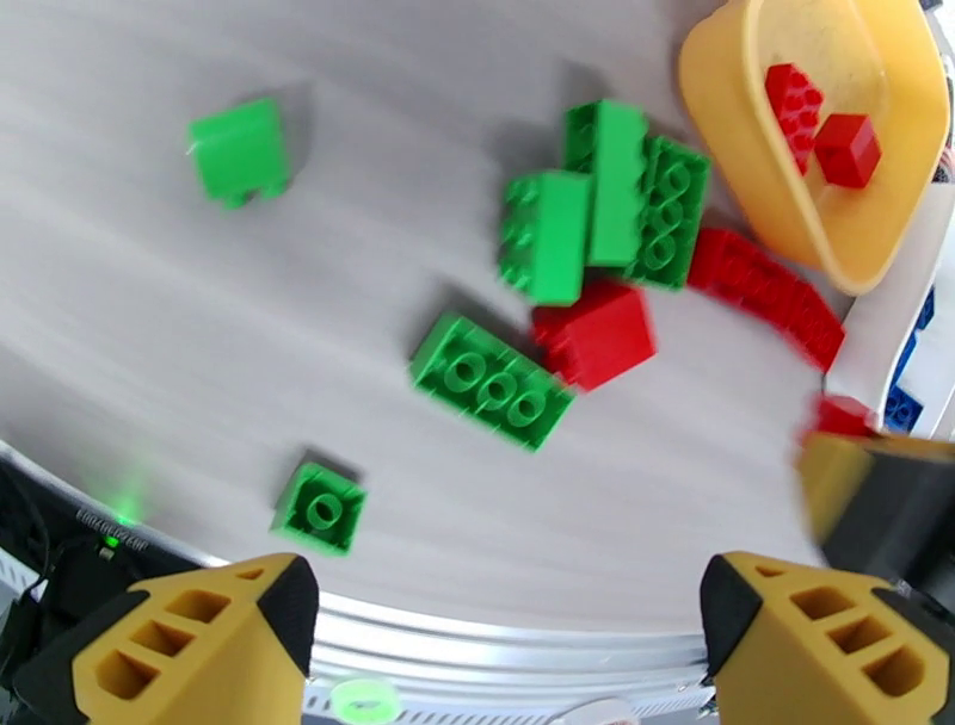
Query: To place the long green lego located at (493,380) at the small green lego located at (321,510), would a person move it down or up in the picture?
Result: Down
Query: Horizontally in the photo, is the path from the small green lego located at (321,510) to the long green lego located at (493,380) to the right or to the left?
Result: Right
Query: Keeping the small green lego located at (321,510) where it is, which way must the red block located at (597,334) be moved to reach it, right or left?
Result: Left
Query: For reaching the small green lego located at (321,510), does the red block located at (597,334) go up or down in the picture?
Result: Down
